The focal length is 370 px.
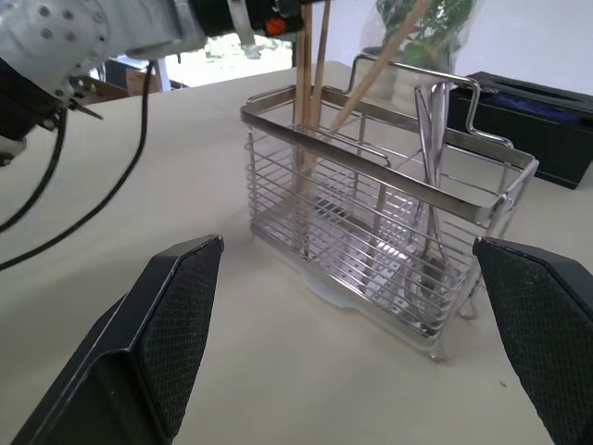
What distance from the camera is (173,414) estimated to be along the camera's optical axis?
2.67 inches

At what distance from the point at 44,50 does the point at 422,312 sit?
30.8cm

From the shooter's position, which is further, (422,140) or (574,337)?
(422,140)

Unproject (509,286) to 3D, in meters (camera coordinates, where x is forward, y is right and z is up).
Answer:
(0.085, 0.051, -0.015)

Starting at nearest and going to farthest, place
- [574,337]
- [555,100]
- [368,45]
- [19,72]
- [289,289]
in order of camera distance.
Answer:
[574,337]
[19,72]
[289,289]
[555,100]
[368,45]

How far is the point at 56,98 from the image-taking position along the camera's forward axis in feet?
0.802

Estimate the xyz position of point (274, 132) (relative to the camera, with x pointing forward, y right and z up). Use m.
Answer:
(0.272, -0.013, 0.067)

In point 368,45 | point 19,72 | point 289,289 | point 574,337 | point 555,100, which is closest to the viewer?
point 574,337

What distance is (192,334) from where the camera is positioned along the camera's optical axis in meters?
0.077

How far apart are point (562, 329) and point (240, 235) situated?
0.324 meters

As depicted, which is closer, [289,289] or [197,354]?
[197,354]

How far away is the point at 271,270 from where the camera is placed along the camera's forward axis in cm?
33.5

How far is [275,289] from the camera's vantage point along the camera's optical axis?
1.042 ft

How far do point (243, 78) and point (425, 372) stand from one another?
72.5cm

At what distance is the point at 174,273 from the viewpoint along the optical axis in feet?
0.243

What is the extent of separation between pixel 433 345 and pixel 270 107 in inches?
8.88

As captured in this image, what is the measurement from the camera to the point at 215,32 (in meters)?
0.251

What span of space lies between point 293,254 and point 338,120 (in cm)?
12.5

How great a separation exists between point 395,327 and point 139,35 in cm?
27.6

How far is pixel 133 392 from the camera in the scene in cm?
6.0

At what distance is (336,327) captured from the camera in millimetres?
288

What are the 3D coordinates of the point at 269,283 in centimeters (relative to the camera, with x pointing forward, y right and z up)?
(32.3, -2.0, -5.3)

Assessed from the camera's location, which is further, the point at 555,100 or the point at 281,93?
the point at 555,100
